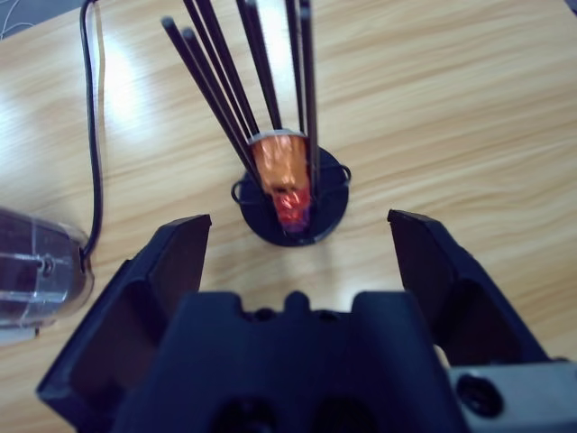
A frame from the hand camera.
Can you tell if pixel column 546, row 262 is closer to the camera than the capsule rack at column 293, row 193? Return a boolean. false
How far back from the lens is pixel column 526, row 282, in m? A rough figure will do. 0.24 meters, roughly.
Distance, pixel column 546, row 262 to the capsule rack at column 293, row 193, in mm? Somewhere around 256 millimeters.
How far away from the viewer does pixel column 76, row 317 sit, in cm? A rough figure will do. The depth is 26 centimeters.
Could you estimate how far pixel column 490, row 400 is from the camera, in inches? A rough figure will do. About 2 inches.
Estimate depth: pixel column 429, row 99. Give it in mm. That's 288 millimeters.
